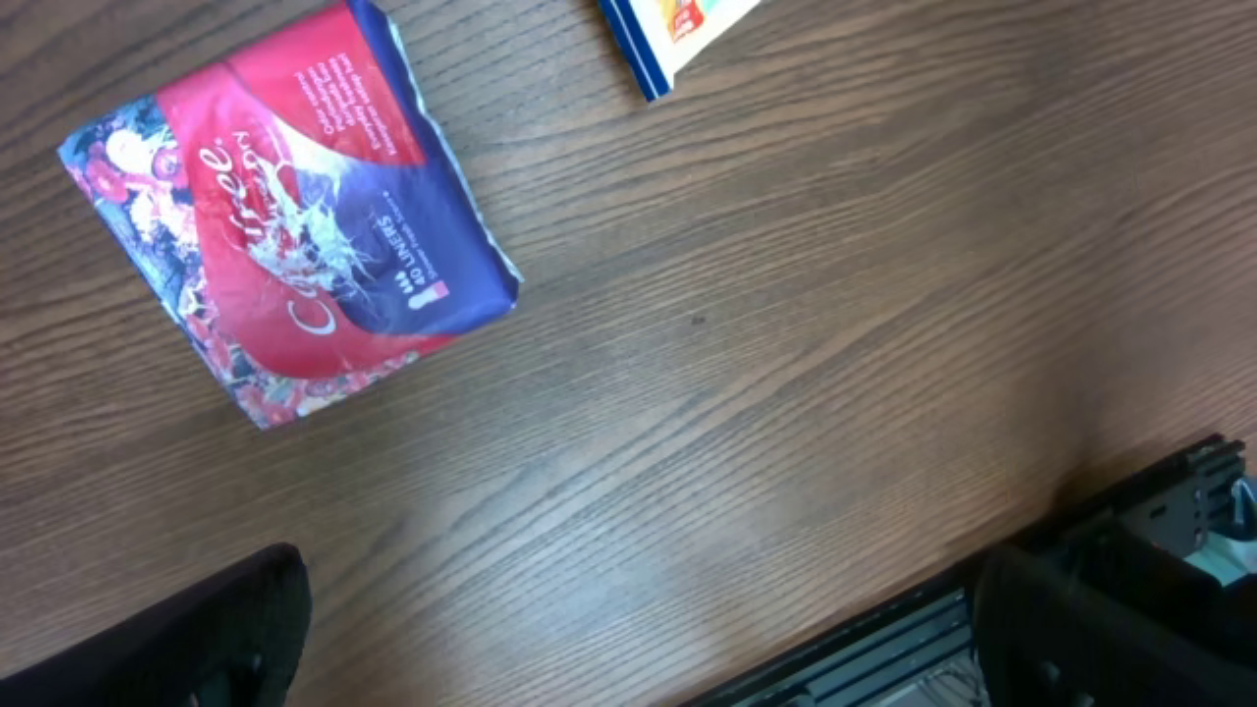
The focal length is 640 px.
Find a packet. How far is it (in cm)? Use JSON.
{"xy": [272, 183], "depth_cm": 23.0}
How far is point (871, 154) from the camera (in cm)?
35.3
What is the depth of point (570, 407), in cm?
34.6
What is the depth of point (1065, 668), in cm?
6.8
